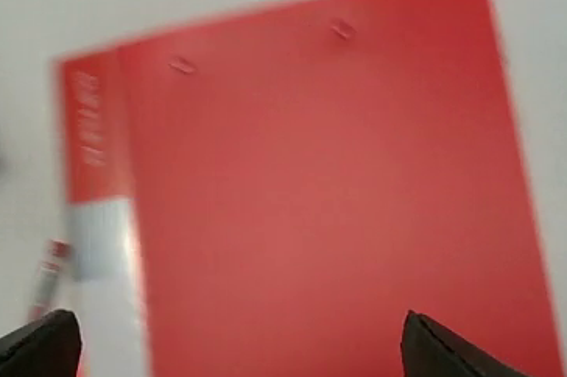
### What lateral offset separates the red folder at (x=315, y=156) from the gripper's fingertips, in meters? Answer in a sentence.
The sideways correction needed to align the end effector with the red folder at (x=315, y=156) is 0.031 meters to the right.

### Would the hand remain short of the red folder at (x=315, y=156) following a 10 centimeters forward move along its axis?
Yes.

